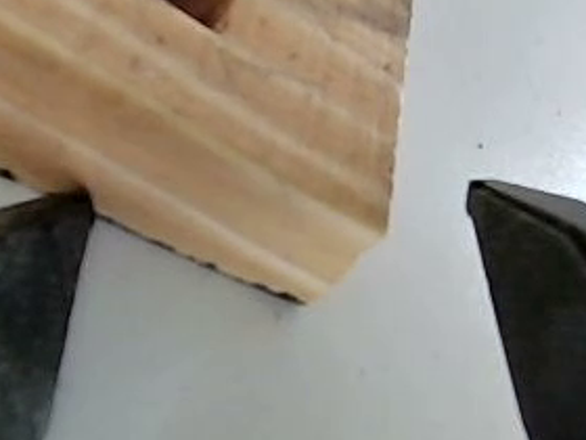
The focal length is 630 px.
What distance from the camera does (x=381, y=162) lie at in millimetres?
107

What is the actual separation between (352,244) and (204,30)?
42 millimetres

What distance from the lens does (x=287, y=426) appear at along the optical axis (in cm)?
10.1

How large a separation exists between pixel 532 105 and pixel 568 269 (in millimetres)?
123

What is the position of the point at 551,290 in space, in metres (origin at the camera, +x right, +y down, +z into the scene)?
(0.029, 0.008, 0.075)

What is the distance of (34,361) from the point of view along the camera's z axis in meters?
0.07

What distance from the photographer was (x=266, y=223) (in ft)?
0.33

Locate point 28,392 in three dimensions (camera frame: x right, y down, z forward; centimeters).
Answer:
(-3.1, 2.0, 7.2)

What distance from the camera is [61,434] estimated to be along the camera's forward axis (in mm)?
84

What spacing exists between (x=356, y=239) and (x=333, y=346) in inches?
0.85

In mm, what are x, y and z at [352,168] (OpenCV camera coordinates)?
(10, -8, 104)

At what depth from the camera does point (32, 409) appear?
7.4 centimetres

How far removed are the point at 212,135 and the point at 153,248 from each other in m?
0.02

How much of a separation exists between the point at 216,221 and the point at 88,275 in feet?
0.07

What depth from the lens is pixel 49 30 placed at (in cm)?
8.3

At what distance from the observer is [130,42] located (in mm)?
89

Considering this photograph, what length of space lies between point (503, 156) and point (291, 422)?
95 millimetres

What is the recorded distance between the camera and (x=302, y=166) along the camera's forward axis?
9.8cm
